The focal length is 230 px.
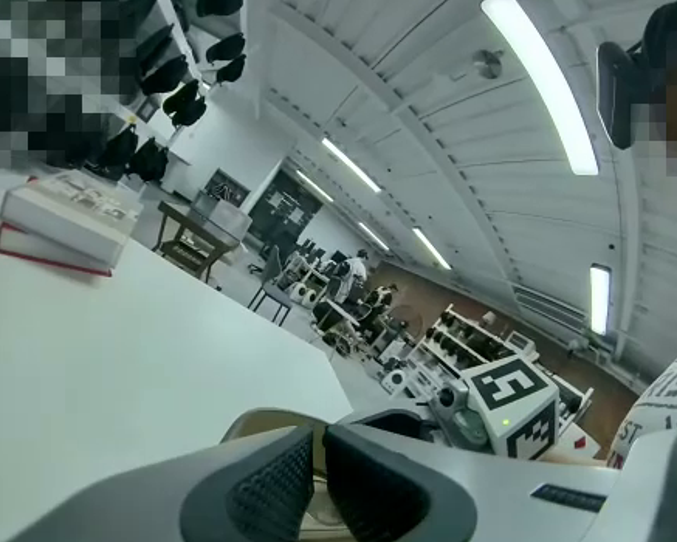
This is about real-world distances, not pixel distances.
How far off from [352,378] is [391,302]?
179.7cm

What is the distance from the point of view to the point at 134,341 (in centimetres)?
19.9

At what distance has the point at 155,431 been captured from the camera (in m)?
0.133

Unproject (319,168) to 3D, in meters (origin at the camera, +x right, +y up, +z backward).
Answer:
(-0.343, 2.068, -4.580)

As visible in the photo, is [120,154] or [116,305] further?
[120,154]

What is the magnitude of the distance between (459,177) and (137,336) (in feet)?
10.735

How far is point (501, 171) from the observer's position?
7.217ft

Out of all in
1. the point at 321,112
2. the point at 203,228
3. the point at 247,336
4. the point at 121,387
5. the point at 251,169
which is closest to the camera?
the point at 121,387

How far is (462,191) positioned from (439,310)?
7.898 feet

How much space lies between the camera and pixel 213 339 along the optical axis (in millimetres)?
327

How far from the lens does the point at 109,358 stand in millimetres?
155

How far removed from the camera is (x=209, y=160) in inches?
158.97

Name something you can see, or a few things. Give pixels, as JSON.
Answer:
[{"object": "book", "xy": [67, 226]}]

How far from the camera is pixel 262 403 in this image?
0.276 m

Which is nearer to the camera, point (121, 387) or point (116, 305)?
point (121, 387)

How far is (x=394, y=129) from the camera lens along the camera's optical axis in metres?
2.845

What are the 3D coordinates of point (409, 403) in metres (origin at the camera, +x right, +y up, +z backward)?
(0.072, -0.126, -0.201)

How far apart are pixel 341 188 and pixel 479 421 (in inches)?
188.80
